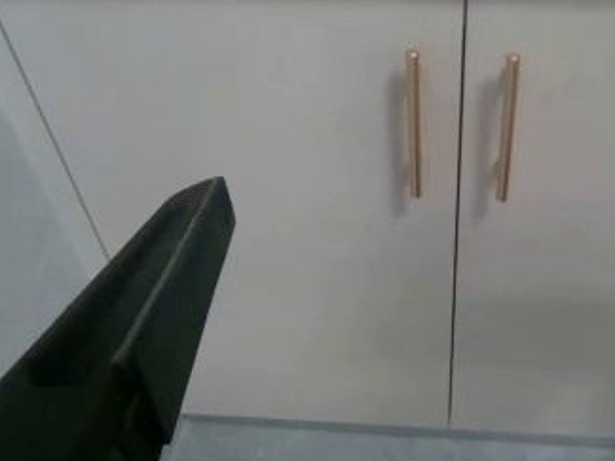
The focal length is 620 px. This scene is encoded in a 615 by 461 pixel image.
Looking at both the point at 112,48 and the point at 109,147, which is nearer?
the point at 112,48

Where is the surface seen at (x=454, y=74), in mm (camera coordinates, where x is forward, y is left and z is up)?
(506, -124, 132)

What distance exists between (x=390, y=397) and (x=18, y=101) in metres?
0.566

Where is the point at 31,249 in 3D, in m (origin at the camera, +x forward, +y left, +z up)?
(0.698, 0.286, -0.020)

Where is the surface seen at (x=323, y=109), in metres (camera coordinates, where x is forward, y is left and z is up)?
(0.558, -0.015, 0.109)

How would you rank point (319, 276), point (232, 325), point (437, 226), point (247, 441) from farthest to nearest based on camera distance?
point (247, 441) → point (232, 325) → point (319, 276) → point (437, 226)

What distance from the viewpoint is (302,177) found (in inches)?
24.28

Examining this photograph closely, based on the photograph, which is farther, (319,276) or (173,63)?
(319,276)

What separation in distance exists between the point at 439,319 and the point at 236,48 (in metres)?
0.384

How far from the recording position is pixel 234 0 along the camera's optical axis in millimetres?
510

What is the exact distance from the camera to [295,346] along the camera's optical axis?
0.804m

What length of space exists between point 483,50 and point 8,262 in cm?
50.9

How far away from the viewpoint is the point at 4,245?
26.07 inches

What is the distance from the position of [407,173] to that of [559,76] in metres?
0.169

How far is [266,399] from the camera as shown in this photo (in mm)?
897

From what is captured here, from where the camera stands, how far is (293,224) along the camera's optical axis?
660 mm

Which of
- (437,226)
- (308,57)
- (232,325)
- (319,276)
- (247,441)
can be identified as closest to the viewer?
(308,57)

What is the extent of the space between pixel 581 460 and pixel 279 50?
2.556ft

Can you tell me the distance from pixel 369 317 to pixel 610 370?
0.314 metres

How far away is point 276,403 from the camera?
2.954ft

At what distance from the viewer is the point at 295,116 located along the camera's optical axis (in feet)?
1.870

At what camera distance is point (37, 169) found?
2.255 ft
